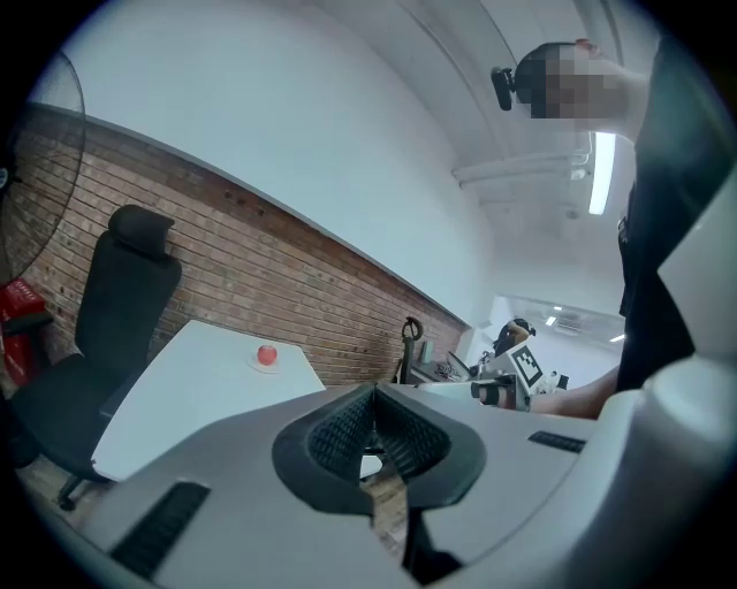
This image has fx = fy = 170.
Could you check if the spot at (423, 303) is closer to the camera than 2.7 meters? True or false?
True

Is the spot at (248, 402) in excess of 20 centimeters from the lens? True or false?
True

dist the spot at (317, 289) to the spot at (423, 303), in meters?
1.165 meters

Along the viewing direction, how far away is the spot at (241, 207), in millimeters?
712 millimeters

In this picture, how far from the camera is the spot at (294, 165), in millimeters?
711 millimeters

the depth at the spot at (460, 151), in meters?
1.542 meters

